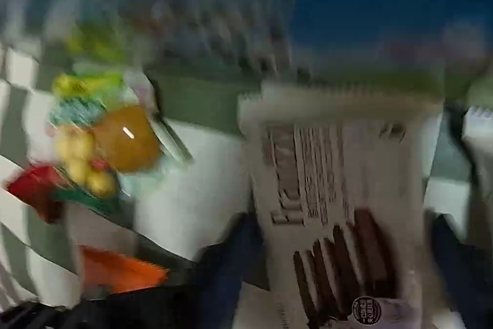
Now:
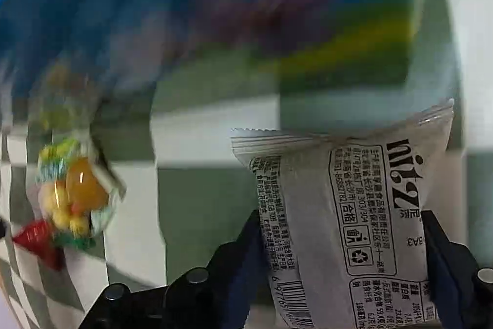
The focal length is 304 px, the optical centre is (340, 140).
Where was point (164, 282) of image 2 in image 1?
hidden
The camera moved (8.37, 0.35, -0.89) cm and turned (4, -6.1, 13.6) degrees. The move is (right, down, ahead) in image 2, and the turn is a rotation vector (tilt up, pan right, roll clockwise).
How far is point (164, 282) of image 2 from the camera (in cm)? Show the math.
Match in image 1: hidden, so can't triangulate
Estimated depth ~ 14.6 cm
